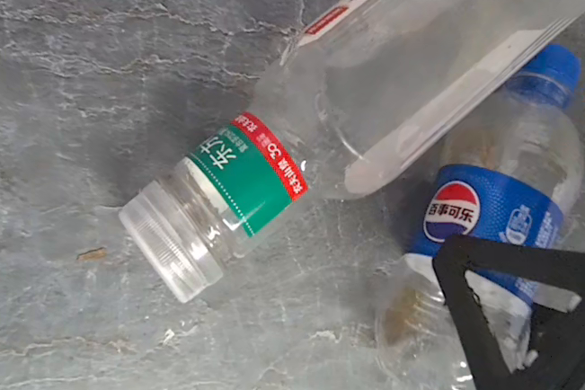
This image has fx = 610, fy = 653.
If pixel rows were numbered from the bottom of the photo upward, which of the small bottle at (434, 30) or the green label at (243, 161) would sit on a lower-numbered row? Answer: the green label
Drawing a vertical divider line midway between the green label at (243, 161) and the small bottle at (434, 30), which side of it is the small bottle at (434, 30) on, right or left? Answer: right
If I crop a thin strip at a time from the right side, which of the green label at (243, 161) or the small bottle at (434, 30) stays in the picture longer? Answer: the green label
